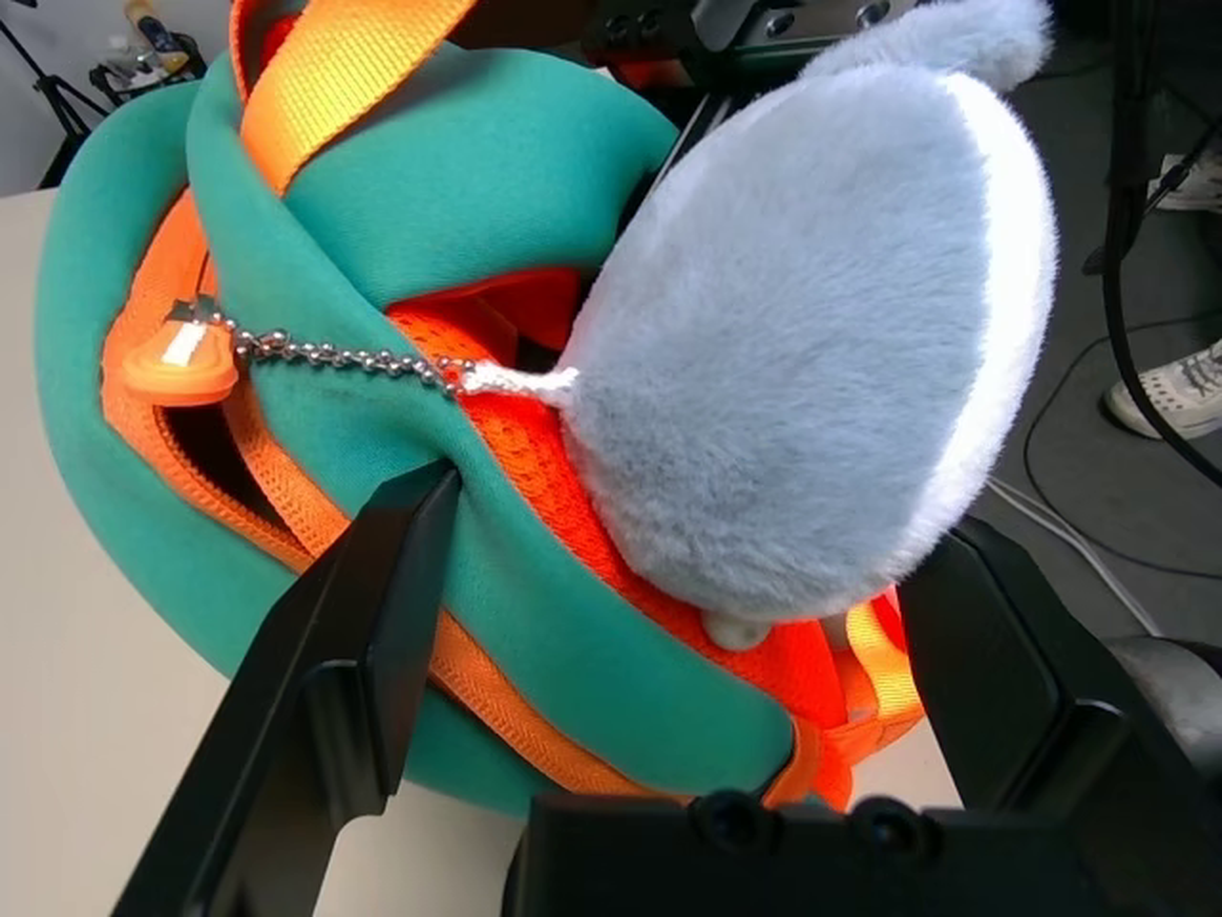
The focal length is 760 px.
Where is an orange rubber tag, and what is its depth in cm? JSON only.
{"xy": [180, 367], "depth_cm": 11.1}
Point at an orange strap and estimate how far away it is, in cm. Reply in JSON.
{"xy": [346, 56], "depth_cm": 11.9}
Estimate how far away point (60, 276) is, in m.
0.14
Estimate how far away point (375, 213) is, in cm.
12.1
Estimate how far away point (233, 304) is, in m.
0.12
